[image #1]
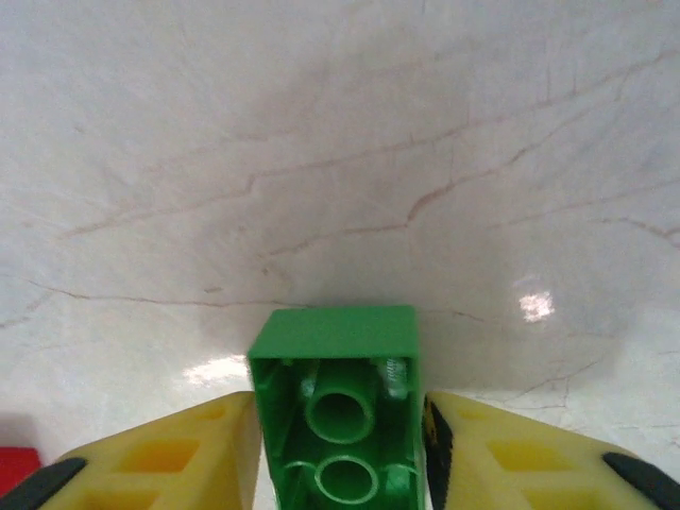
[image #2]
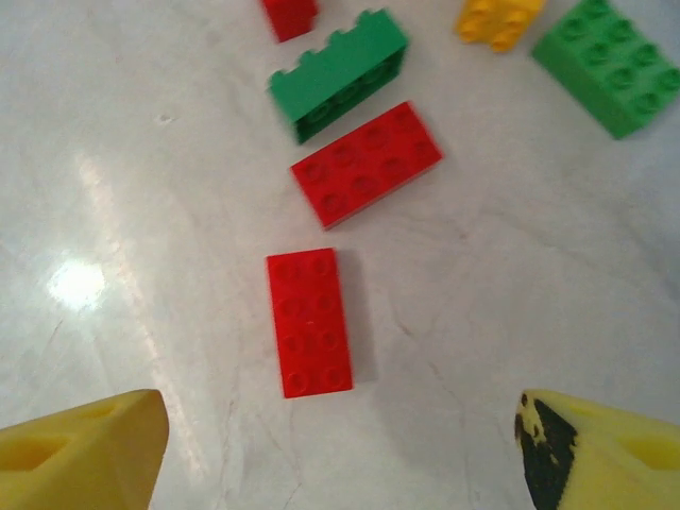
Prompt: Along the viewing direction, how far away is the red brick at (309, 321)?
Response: 18.5 cm.

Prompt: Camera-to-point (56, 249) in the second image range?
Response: 20.4 cm.

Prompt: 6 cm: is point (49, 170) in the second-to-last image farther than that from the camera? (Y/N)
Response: Y.

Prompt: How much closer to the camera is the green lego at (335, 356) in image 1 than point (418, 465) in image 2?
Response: 12.3 cm.

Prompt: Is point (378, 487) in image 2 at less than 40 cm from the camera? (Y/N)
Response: Y.

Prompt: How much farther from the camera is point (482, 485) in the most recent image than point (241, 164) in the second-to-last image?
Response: 11.0 cm.

